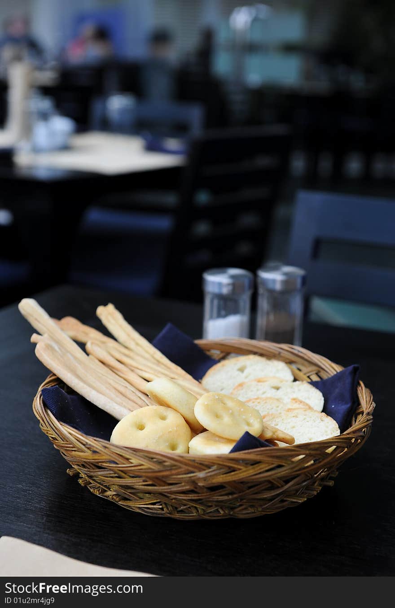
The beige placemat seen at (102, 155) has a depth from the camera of 2.254 metres.
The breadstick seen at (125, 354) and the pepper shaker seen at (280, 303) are 0.244 metres apart.
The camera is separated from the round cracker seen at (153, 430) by 0.719 metres.
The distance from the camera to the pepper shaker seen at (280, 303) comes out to 1.059 metres.
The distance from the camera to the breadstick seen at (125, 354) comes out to 0.862 metres.
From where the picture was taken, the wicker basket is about 0.683 metres away.
